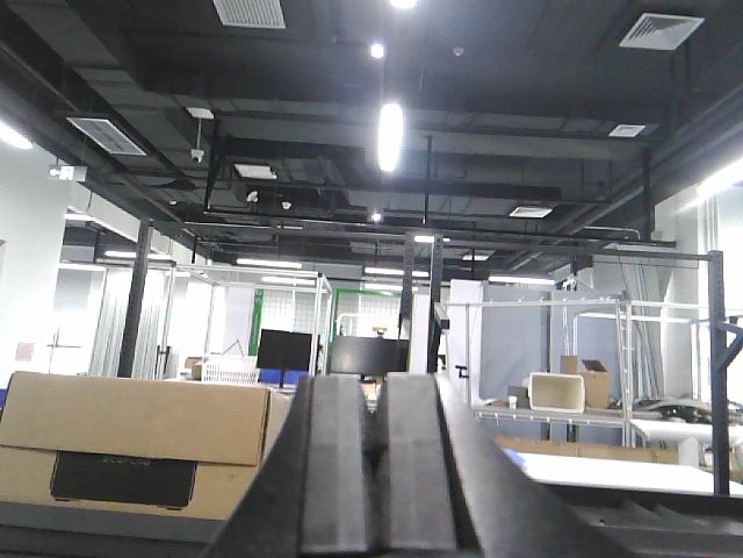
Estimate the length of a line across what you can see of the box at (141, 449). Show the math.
Real span ≈ 21.5 cm
Edges: (137, 512), (146, 380)
Span in pixels = √((146 − 137)² + (512 − 380)²) = 132 px
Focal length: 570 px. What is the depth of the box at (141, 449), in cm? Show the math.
Depth = focal length × real span ÷ span in pixels = 570 × 21.5 ÷ 132 = 92.8 cm
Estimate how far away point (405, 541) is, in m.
0.071
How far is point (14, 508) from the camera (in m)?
0.945
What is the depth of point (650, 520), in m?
1.649
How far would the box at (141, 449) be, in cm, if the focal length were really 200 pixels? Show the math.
Depth = focal length × real span ÷ span in pixels = 200 × 21.5 ÷ 132 = 32.6 cm
